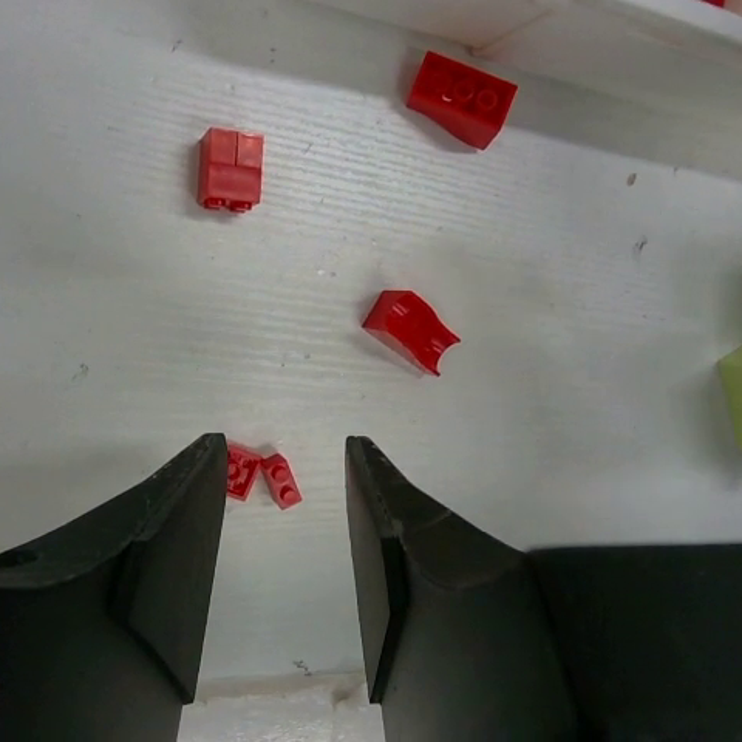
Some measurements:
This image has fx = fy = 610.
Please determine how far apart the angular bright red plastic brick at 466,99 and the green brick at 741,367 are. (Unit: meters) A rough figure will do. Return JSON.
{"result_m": 0.18}
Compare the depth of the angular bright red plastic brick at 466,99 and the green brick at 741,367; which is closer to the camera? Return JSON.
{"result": "angular bright red plastic brick"}
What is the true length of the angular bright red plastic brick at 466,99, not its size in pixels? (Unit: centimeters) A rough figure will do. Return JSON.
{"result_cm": 3}
